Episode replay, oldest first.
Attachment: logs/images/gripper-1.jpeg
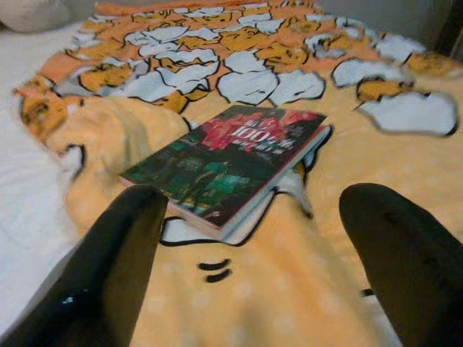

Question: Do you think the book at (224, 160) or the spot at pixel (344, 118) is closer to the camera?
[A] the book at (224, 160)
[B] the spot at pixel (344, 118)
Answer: A

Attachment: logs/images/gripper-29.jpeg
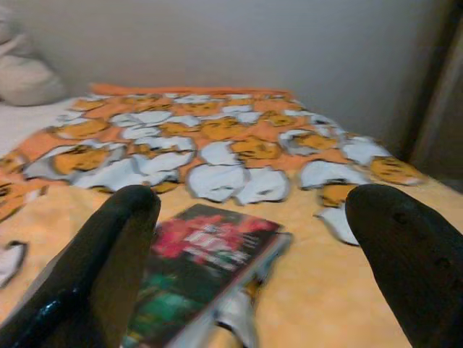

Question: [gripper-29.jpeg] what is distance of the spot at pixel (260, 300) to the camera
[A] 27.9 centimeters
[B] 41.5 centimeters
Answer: A

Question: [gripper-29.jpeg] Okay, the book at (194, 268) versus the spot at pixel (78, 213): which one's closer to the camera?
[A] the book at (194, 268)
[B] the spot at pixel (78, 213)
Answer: A

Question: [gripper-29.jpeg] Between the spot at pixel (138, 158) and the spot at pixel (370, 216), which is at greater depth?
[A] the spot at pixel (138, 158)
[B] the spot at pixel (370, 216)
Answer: A

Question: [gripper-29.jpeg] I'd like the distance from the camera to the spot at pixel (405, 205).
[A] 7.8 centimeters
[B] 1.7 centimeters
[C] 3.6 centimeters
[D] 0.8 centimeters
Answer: A

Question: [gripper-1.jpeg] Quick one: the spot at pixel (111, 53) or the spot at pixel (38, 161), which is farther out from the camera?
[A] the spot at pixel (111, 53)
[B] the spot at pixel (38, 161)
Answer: A

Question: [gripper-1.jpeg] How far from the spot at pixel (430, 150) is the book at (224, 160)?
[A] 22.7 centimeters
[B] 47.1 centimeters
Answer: A

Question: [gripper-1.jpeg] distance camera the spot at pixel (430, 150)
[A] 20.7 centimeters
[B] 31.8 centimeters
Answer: B

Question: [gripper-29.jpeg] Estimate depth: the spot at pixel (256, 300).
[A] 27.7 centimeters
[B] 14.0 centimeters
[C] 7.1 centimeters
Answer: A

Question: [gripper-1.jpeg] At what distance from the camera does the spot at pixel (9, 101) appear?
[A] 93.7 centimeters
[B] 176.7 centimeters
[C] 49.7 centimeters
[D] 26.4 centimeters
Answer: C

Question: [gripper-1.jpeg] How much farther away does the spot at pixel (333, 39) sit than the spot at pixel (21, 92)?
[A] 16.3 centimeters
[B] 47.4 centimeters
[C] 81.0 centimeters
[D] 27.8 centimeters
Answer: A

